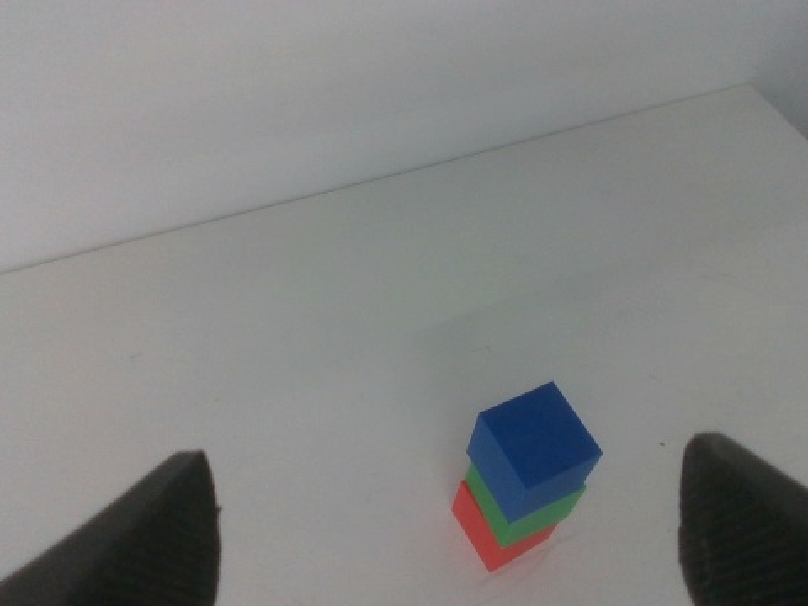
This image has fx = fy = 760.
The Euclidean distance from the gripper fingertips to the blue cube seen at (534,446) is 30 centimeters.
